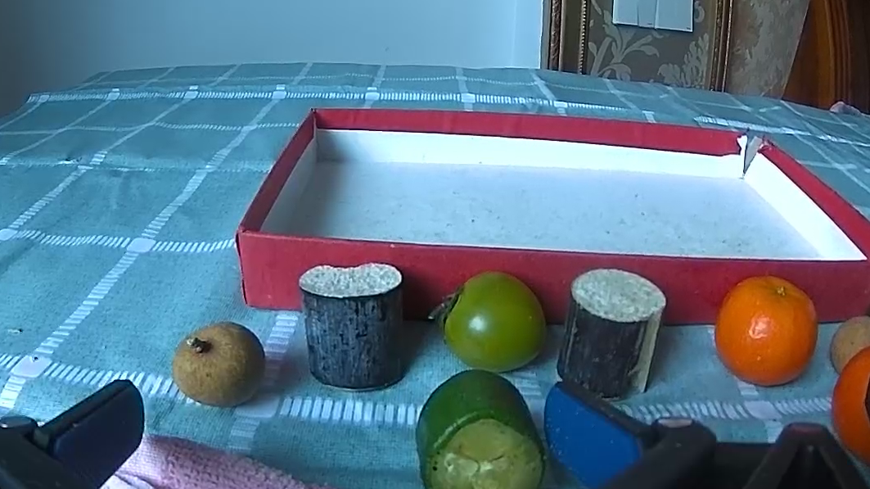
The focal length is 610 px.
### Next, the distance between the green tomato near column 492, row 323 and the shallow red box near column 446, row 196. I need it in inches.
6.0 in

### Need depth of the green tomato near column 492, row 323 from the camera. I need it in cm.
19.8 cm

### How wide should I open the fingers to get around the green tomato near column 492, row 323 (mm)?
34 mm

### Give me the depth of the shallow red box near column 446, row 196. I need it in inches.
13.5 in

